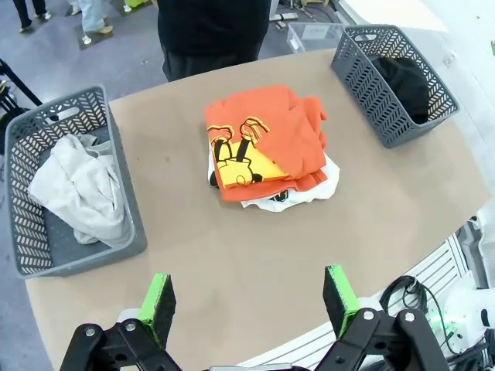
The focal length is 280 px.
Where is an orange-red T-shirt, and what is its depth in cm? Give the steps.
Position in the image: (263, 142)
Edge pixels: (211, 150), (325, 134)
Size in pixels = sqrt((325 - 211)^2 + (150 - 134)^2) = 115 px
Real size: about 21.0 cm
Distance = focal length * real size / size in pixels = 280 * 21.0 / 115 = 51.1 cm
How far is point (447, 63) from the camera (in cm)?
139.4
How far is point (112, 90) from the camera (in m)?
1.59
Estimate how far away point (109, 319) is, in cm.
42.0
